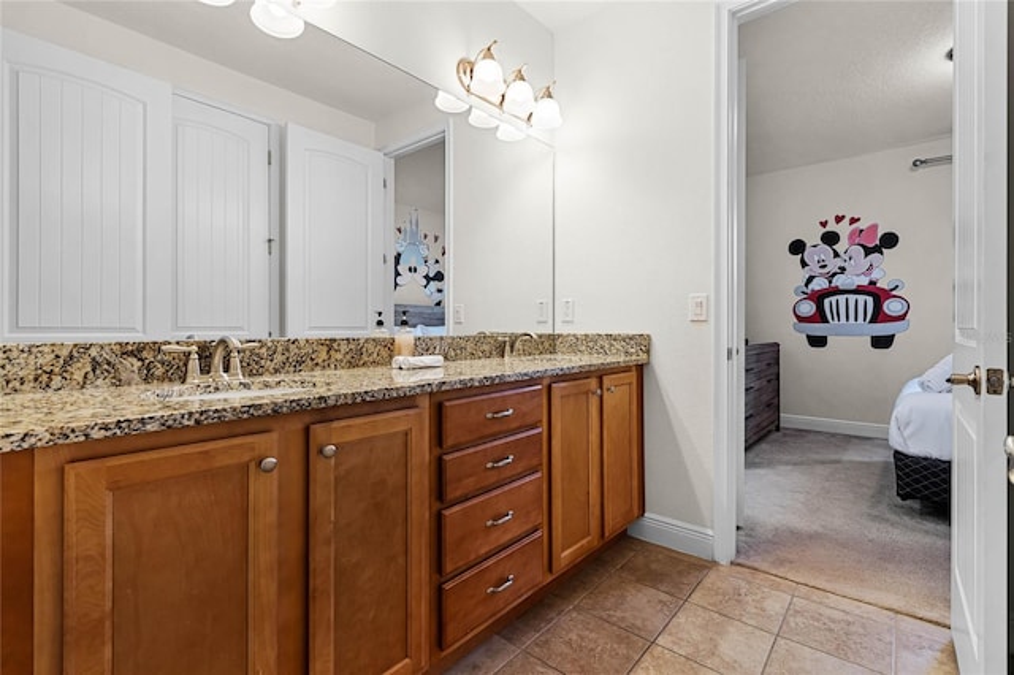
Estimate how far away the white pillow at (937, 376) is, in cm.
300.7
